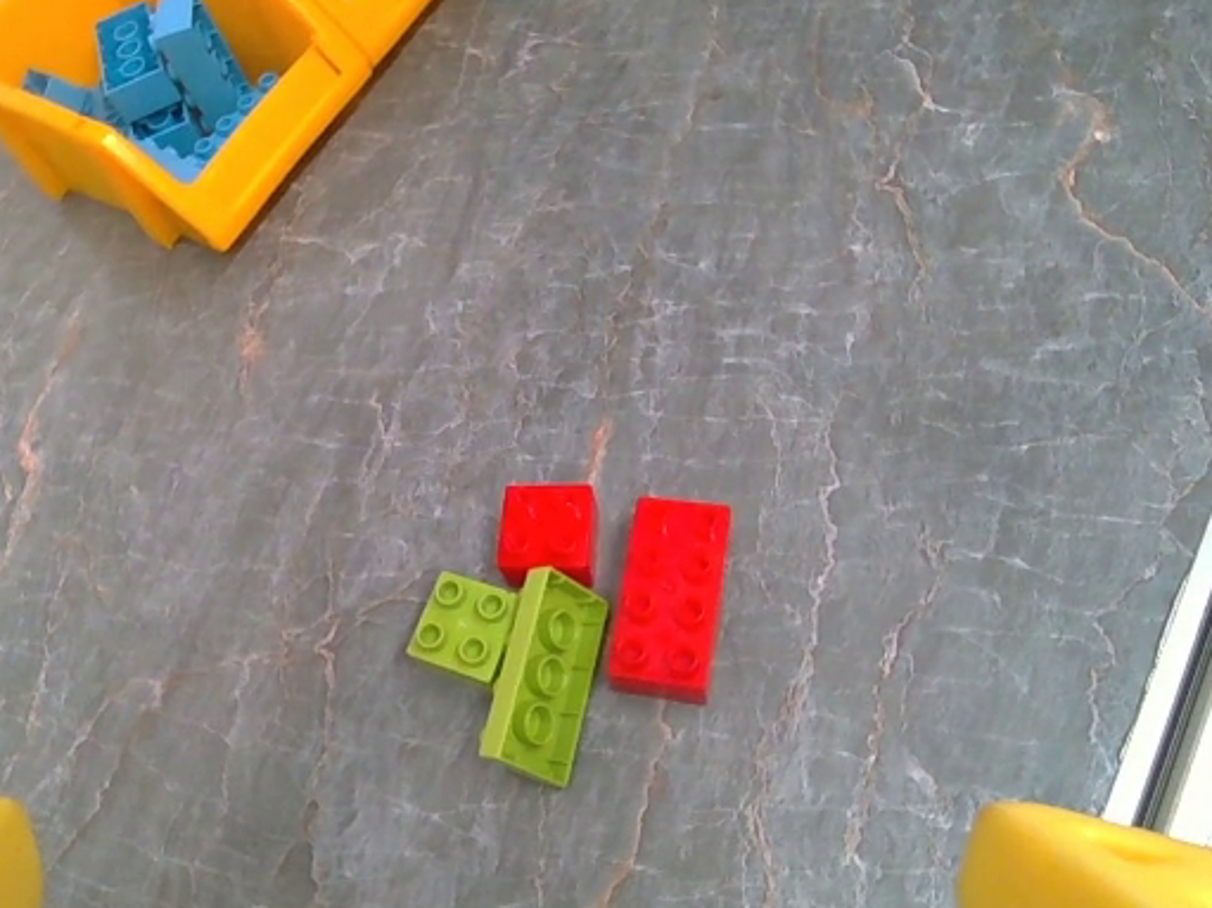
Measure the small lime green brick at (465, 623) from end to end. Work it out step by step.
True span ≈ 3.0 cm
Endpoints: (449, 668), (480, 584)
Apparent span = √((480 - 449)² + (668 - 584)²) = 90 px
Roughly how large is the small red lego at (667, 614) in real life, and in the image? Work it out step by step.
True span ≈ 6.5 cm
Endpoints: (656, 695), (683, 503)
Apparent span = √((683 - 656)² + (695 - 503)²) = 194 px
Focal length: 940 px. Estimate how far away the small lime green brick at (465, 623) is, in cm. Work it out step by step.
Depth = focal length × true span / apparent span = 940 × 3.0 / 90 = 31.3 cm
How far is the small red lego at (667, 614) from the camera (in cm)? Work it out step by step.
Depth = focal length × true span / apparent span = 940 × 6.5 / 194 = 31.5 cm
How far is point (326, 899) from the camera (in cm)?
30.2
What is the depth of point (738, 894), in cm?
27.5
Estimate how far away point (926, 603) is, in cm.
30.0
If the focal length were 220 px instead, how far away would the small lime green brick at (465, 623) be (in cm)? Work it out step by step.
Depth = focal length × true span / apparent span = 220 × 3.0 / 90 = 7.3 cm
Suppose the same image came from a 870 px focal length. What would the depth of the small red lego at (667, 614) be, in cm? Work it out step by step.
Depth = focal length × true span / apparent span = 870 × 6.5 / 194 = 29.1 cm
